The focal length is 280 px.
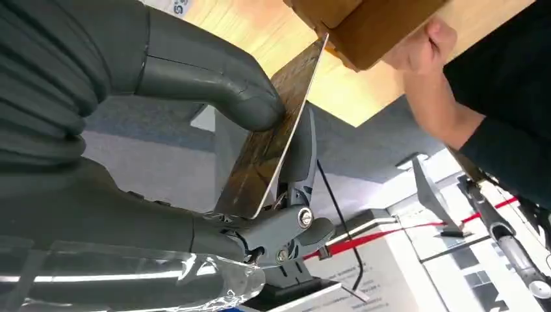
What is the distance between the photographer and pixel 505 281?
4235mm

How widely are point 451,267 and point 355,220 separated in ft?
5.656

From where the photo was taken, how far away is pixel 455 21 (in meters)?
0.438

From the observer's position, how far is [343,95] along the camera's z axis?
1.691 feet

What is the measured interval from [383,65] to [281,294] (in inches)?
33.53

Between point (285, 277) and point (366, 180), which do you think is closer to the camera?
point (285, 277)

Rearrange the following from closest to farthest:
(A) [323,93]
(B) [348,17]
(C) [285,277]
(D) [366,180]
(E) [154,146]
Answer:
(B) [348,17], (A) [323,93], (C) [285,277], (E) [154,146], (D) [366,180]

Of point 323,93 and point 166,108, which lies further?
point 166,108

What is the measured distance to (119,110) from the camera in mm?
1347

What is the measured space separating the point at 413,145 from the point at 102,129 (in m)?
2.902

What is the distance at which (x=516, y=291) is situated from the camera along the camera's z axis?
413.5 centimetres

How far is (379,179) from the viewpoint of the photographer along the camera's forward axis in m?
3.738

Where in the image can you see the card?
(273, 133)

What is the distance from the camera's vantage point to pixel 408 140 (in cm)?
288.1

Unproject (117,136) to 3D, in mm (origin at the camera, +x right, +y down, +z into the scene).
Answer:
(-848, -113, 1493)

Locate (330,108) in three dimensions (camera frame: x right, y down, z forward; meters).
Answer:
(0.104, -0.095, 0.540)

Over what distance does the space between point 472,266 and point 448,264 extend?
13.47 inches

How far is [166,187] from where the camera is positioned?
82.75 inches
